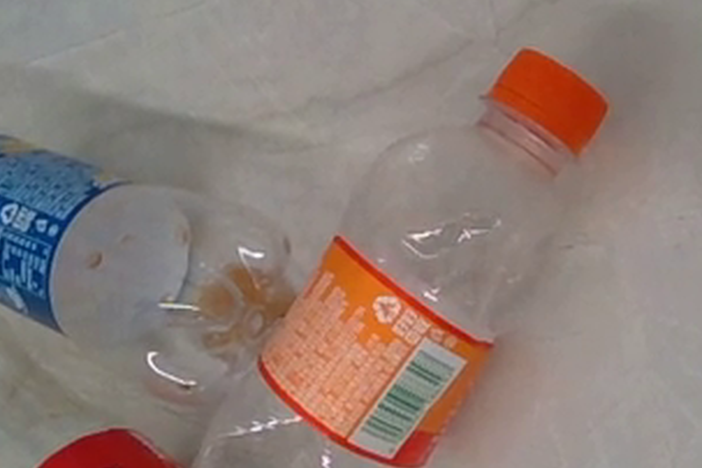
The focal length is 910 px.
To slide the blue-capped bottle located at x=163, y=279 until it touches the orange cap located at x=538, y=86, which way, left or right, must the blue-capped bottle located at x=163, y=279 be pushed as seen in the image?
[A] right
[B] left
[A]
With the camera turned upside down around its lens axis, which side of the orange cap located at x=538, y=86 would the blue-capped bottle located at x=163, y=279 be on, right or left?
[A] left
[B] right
[B]
